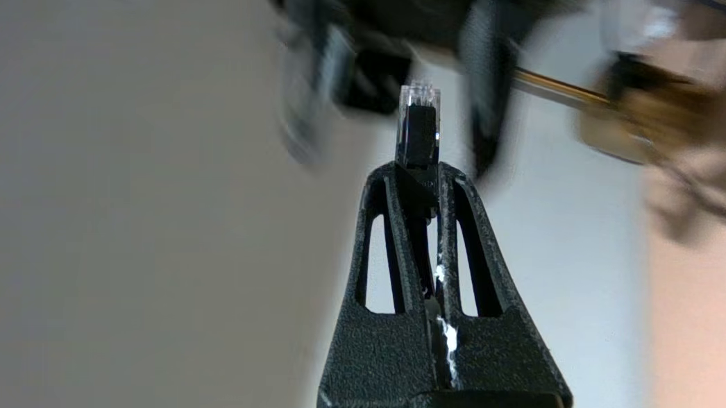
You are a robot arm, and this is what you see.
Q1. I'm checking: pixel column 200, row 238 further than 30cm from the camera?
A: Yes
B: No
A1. A

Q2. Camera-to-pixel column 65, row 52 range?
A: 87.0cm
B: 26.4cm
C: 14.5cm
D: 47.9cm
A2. D

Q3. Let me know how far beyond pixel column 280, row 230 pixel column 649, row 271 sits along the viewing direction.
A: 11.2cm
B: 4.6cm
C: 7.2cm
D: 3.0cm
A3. A

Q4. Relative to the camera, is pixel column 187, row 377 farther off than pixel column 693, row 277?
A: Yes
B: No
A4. B

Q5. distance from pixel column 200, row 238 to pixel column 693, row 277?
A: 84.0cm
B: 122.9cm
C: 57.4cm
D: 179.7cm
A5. C

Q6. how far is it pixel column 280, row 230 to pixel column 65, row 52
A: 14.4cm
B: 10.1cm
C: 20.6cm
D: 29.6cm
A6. D

